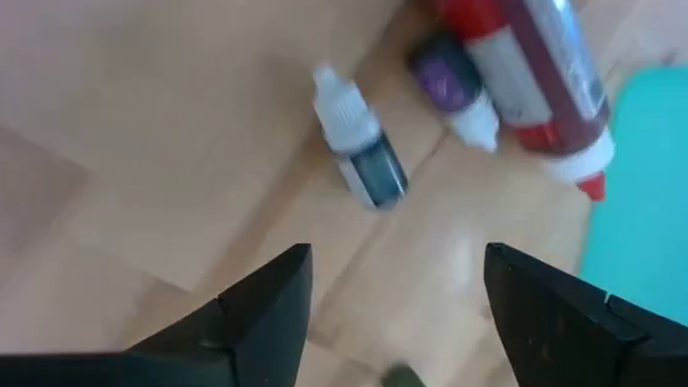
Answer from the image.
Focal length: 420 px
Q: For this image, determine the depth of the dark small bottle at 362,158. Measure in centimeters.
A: 13.2 centimeters
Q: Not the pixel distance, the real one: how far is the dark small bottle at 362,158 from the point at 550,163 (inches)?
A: 3.1 inches
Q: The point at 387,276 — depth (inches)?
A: 6.7 inches
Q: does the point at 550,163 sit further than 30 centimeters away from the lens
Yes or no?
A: no
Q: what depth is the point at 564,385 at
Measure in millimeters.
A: 72 millimeters
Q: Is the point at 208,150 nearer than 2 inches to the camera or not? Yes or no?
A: no
